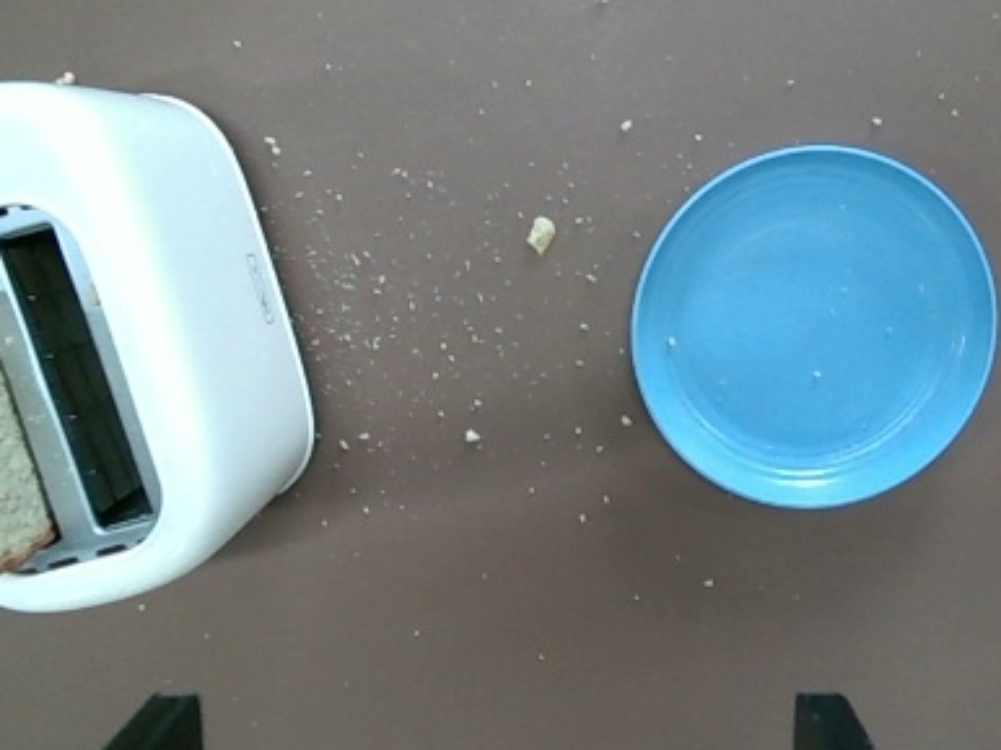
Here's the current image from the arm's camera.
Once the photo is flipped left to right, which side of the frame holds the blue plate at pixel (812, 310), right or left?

Left.

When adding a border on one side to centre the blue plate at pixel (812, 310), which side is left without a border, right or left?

Left.

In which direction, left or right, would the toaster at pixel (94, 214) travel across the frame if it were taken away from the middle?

Left.

